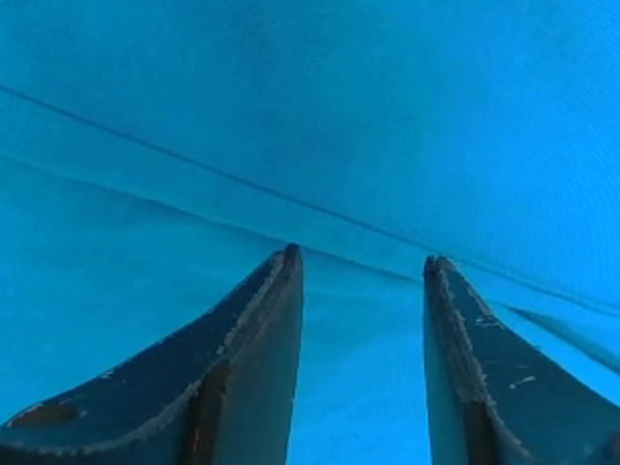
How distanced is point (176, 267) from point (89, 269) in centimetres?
2.0

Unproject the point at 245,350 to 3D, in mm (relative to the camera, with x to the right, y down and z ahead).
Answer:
(-8, 14, 98)

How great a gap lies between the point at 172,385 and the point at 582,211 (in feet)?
0.585

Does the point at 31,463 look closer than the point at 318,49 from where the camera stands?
Yes

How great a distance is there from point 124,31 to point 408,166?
0.080 meters

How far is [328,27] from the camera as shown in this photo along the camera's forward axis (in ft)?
0.572

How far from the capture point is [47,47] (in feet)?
0.517

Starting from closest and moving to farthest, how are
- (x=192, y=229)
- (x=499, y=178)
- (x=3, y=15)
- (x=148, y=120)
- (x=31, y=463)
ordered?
(x=31, y=463)
(x=3, y=15)
(x=148, y=120)
(x=192, y=229)
(x=499, y=178)

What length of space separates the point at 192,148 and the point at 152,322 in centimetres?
5.0

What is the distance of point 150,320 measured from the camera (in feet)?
0.671

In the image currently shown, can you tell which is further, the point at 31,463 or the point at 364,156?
the point at 364,156

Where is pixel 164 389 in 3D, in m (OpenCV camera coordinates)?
(-0.015, 0.016, 0.086)

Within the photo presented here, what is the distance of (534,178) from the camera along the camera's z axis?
22.1 cm

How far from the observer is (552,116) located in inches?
8.28

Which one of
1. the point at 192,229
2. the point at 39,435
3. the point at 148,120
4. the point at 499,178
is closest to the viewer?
the point at 39,435

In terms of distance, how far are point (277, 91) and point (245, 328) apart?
86 millimetres

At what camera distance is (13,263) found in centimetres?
18.3

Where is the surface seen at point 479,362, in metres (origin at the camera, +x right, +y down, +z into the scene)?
(0.020, 0.015, 0.092)

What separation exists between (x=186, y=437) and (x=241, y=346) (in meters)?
0.030

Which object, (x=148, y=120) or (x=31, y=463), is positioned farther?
(x=148, y=120)

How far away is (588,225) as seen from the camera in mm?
240

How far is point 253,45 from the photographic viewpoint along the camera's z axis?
0.560 ft

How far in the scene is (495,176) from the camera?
0.707 ft
